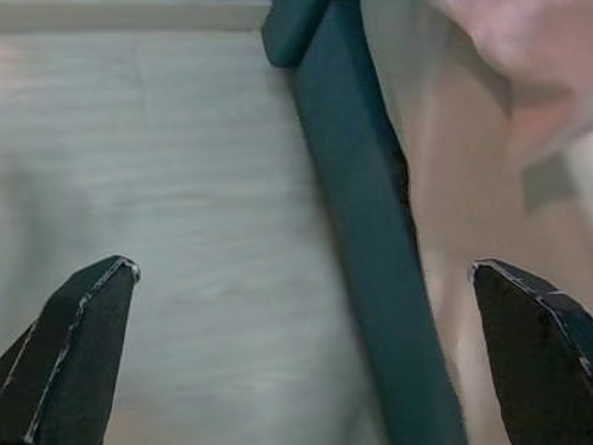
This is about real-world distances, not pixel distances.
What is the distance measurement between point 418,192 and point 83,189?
0.468 meters

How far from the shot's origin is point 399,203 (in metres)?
0.625

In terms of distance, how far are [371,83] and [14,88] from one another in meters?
0.505

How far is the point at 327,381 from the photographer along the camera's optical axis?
2.626ft

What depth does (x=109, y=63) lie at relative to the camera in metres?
0.833

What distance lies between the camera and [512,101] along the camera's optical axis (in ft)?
1.409

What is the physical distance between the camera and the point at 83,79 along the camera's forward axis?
816mm

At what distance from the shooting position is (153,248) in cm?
77.0

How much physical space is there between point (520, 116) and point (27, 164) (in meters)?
0.636

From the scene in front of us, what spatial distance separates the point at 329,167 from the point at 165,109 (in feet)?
0.847

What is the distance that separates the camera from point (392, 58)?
1.959 feet

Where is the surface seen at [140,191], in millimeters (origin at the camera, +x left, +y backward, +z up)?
(221, -790, 46)

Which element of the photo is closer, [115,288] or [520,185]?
[115,288]

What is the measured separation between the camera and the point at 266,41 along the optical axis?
917 millimetres

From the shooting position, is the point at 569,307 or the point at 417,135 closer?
the point at 569,307

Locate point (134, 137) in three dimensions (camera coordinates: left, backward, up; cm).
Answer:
(23.5, -81.0, 12.4)

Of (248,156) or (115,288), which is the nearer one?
(115,288)
